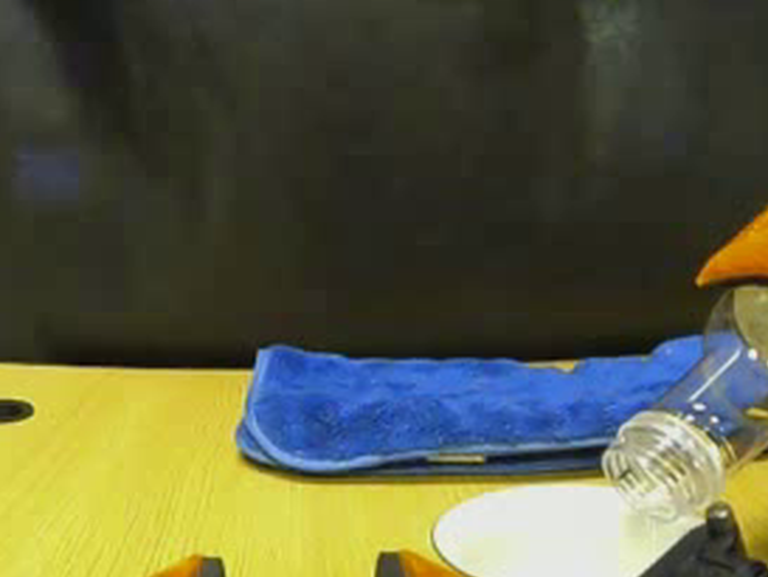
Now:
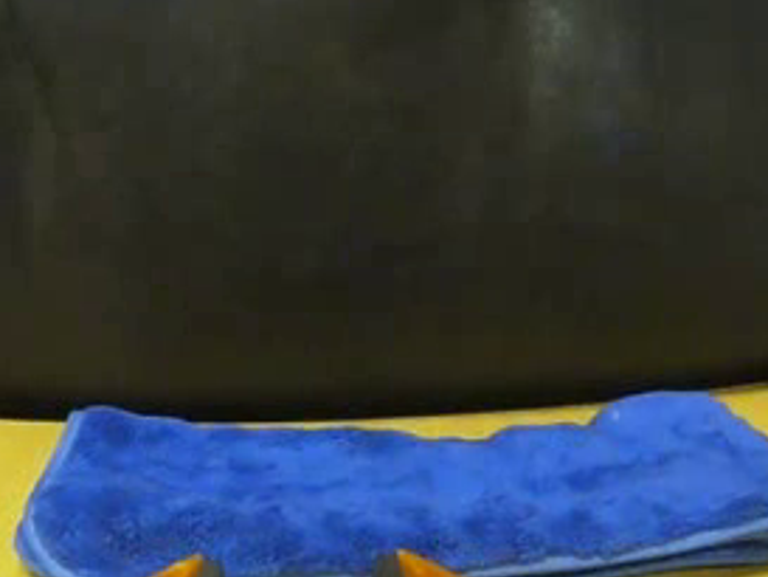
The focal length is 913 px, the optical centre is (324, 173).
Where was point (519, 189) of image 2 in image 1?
[594, 182]
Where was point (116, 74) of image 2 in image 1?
[283, 91]
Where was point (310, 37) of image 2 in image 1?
[436, 64]
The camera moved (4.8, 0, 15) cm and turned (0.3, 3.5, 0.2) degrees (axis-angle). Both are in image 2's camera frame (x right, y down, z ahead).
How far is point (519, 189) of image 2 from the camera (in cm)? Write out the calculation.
Match in image 1: (594, 182)
Lens distortion: too large to triangulate
Depth by eye ≈ 52.9 cm
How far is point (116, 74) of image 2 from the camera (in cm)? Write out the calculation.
Match in image 1: (283, 91)
Lens distortion: too large to triangulate
Depth by eye ≈ 50.7 cm
